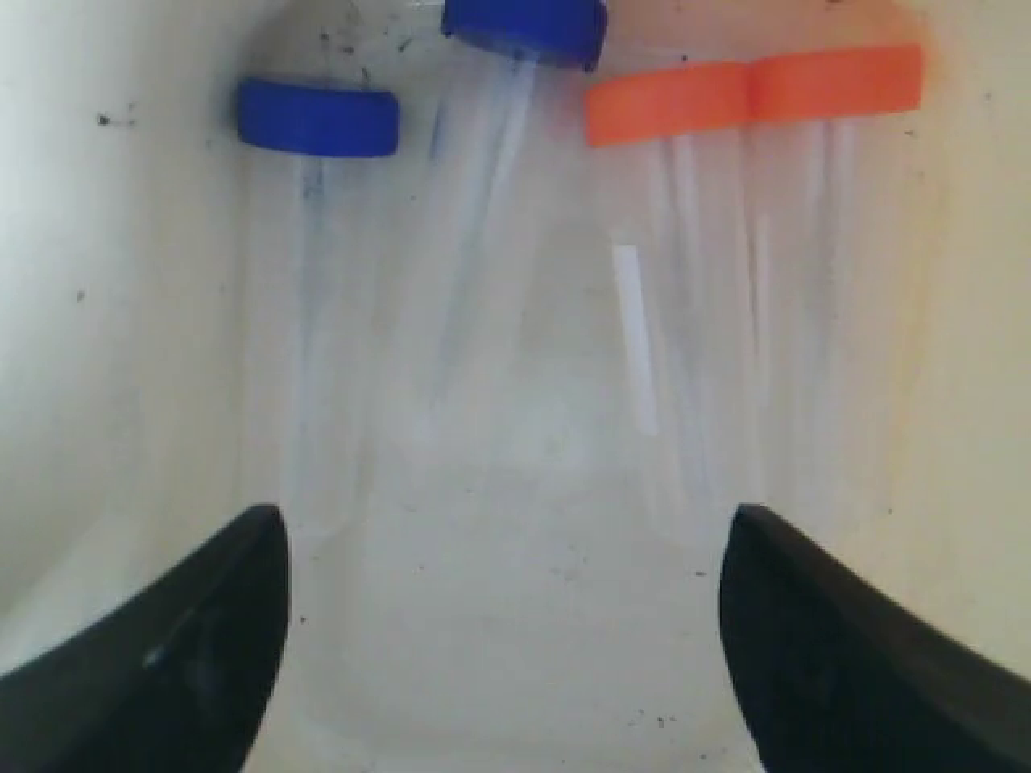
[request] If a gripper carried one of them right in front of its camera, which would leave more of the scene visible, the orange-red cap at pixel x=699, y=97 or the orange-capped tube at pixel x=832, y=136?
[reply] the orange-red cap
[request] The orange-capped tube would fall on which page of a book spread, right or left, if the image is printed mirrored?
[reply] left
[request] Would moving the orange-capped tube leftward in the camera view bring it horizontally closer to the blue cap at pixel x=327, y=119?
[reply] yes
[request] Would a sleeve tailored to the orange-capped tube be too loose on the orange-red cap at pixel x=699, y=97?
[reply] yes
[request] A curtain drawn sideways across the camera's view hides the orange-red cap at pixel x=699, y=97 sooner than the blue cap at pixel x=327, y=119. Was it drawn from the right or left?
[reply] right
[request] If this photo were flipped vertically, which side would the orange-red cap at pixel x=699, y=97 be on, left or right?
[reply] right
